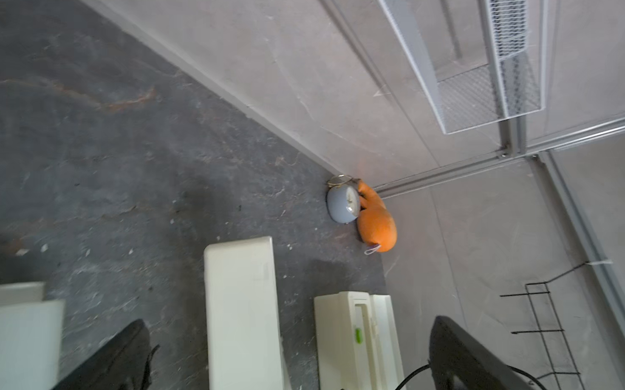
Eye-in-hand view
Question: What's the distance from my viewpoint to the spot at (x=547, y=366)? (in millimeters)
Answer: 706 mm

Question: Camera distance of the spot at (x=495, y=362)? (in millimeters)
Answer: 79 mm

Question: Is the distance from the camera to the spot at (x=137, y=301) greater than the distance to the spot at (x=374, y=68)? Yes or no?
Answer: no

